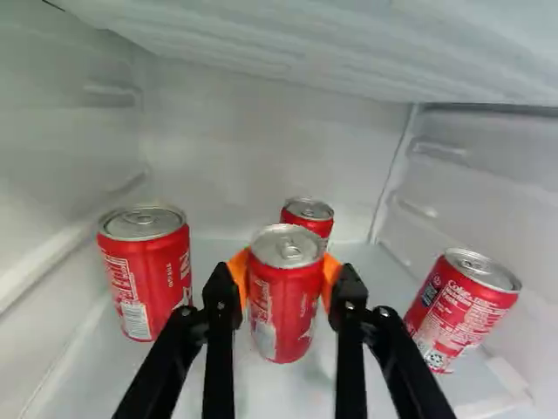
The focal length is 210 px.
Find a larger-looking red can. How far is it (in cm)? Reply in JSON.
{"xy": [145, 275], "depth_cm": 14.3}
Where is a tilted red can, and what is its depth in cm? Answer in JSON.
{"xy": [462, 306], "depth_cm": 15.6}
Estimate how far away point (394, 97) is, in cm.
25.7
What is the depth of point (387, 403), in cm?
16.4
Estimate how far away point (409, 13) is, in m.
0.071
